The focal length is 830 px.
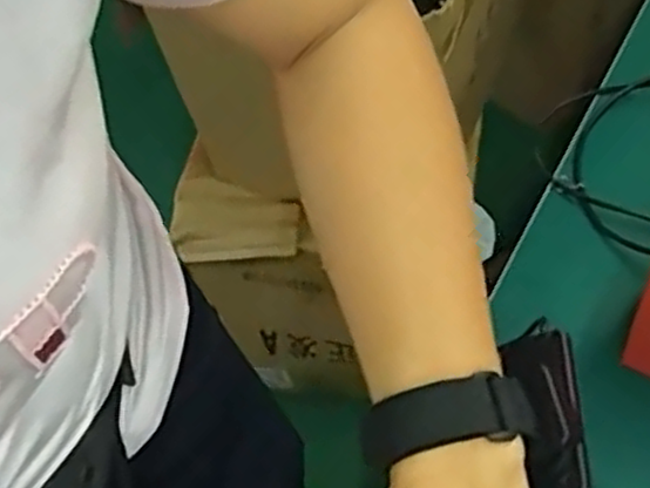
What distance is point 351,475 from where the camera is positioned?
132.8cm

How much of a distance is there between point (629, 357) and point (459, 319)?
12.49 inches

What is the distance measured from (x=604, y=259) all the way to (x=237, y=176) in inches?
29.37

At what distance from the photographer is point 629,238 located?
0.658m

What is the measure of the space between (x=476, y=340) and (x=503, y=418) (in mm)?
32

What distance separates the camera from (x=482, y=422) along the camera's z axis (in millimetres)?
314

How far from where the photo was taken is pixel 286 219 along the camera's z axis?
122.3 centimetres

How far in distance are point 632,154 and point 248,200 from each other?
63.2cm

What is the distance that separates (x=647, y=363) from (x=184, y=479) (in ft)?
1.094

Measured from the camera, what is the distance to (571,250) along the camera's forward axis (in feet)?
2.276

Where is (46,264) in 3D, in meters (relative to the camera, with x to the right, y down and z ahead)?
(-0.076, 0.005, 0.237)

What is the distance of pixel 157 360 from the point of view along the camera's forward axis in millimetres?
482

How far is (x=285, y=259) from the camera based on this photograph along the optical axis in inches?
47.32

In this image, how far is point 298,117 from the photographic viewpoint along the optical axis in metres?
0.379

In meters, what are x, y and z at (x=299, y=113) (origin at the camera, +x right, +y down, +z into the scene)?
(-0.011, -0.060, 0.376)

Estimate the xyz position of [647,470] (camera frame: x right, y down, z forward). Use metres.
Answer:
(0.224, 0.157, 0.574)

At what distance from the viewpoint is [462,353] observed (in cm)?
32.6
